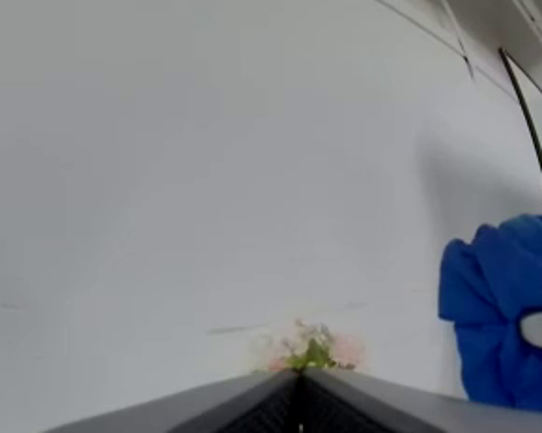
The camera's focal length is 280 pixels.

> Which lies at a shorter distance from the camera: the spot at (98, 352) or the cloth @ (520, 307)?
The cloth @ (520, 307)
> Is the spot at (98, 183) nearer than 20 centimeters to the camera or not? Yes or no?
No
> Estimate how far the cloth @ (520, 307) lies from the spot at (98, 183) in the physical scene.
Approximately 52.1 centimeters
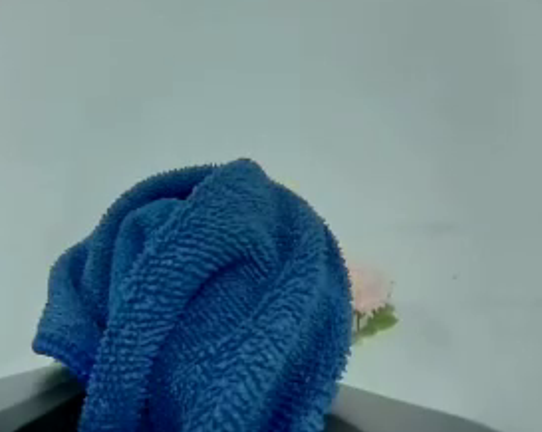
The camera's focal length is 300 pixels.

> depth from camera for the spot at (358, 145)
Approximately 42.4 centimeters
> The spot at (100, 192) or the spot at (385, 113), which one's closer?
The spot at (385, 113)
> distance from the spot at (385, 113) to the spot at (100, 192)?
Approximately 52.1 centimeters
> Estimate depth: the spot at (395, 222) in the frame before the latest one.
Approximately 64.8 centimeters
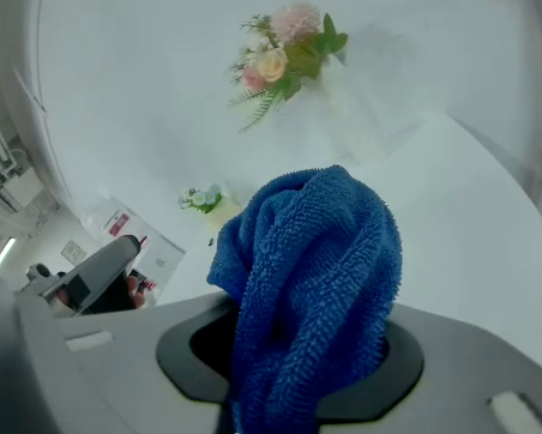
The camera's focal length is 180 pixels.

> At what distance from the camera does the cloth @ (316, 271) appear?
Approximately 6.2 centimeters
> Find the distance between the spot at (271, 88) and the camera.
Approximately 20.8 centimeters
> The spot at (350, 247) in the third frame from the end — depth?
Approximately 57.5 centimeters
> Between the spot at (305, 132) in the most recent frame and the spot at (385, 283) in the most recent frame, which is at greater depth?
The spot at (305, 132) in the most recent frame
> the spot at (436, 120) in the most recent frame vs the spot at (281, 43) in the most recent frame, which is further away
The spot at (436, 120) in the most recent frame
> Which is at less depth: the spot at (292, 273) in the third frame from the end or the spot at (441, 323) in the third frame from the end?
The spot at (292, 273) in the third frame from the end
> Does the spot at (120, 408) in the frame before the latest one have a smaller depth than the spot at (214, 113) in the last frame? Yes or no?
Yes
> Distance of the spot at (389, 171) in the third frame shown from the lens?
Approximately 25.7 centimeters
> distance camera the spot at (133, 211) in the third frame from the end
Approximately 42.4 centimeters
